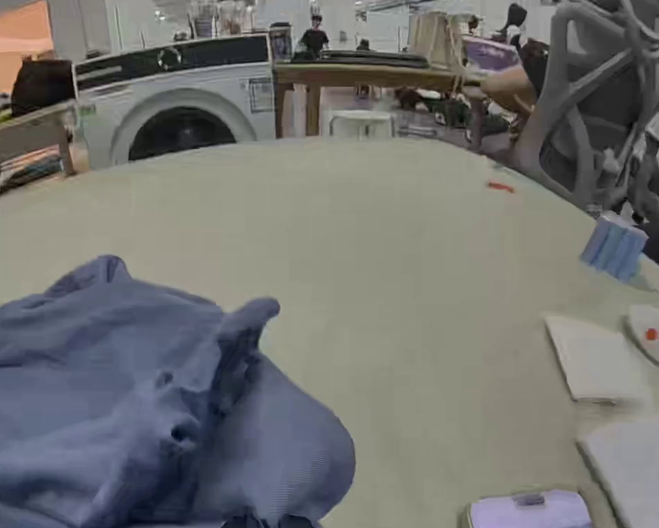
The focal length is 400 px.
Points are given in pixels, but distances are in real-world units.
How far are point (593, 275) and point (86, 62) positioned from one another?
1.270 m

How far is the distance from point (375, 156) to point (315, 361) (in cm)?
61.8

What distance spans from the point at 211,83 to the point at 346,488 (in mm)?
1167

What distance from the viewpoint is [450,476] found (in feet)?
0.562

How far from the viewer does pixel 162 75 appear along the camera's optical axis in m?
1.013

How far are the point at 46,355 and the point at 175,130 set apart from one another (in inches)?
42.54

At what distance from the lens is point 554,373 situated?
0.240m

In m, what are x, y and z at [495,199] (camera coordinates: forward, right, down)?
(0.575, 0.251, -0.105)

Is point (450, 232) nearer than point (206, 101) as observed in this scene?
Yes

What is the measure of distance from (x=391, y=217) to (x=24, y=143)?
1.151 metres

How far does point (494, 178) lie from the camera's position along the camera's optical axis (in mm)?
695

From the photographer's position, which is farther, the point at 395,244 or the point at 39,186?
the point at 39,186

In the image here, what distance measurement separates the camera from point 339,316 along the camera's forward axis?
0.289m

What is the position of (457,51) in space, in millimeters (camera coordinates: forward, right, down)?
(1226, 453, -741)

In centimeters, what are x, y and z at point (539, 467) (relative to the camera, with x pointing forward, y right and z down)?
(17.5, 11.7, 10.0)

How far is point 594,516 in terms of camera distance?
145 mm

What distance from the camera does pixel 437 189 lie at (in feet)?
1.960

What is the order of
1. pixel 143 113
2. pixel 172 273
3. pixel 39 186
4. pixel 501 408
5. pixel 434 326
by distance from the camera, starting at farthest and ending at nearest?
pixel 143 113, pixel 39 186, pixel 172 273, pixel 434 326, pixel 501 408

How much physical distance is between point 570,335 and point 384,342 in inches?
6.12

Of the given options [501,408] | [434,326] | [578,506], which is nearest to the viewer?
[578,506]

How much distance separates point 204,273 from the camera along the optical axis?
1.132 ft

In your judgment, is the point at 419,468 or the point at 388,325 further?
the point at 388,325

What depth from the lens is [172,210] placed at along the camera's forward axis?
504 mm
